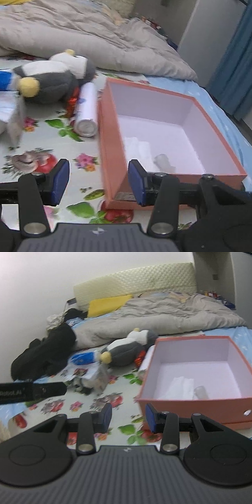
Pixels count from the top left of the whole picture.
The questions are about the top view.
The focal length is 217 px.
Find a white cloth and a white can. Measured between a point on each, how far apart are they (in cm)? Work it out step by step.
White cloth: pixel (137, 149), depth ~ 55.6 cm
White can: pixel (85, 109), depth ~ 56.7 cm
Gap across the image ~ 17.2 cm
Depth gap = 56.7 - 55.6 = 1.1 cm
Distance = sqrt(gap across the image**2 + depth gap**2) = sqrt(17.2**2 + 1.1**2) = 17.2 cm
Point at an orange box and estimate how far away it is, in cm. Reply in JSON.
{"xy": [110, 132], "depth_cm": 46.6}
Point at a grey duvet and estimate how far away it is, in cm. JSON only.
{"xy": [48, 31], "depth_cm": 81.9}
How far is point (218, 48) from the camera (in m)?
2.146
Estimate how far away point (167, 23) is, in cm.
215.7
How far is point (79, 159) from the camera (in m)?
0.491
